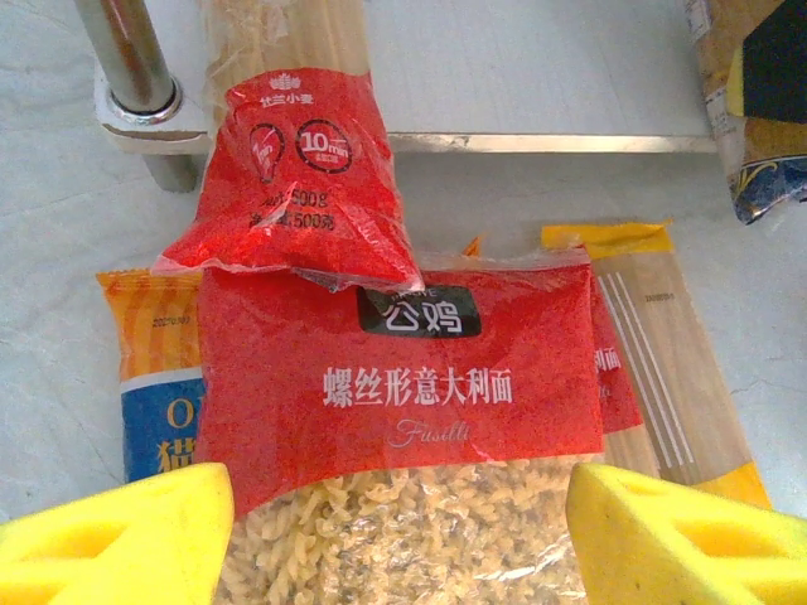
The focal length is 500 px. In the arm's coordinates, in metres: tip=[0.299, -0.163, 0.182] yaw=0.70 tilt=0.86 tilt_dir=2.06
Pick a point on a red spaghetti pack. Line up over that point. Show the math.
Red spaghetti pack: pixel (300, 195)
Where the gripper would land: (342, 496)
Gap right in the picture ≈ -0.021 m
Gap up in the picture ≈ 0.096 m
Picture right, in the arm's axes = (cos(yaw), sin(yaw)) = (cos(0.70), sin(0.70)) = (0.765, 0.644)
Picture up, in the arm's axes = (-sin(yaw), cos(yaw)) = (-0.644, 0.765)
Move = gap right × picture right + gap up × picture up = -0.021 × (0.765, 0.644) + 0.096 × (-0.644, 0.765) = (-0.078, 0.060) m
New position = tip + move = (0.299, -0.163) + (-0.078, 0.060) = (0.221, -0.103) m
Length of the move = √((-0.078)² + 0.060²) = 0.098 m
Lined up before moving (within 0.02 m)? 0.098 ≥ 0.02, so no
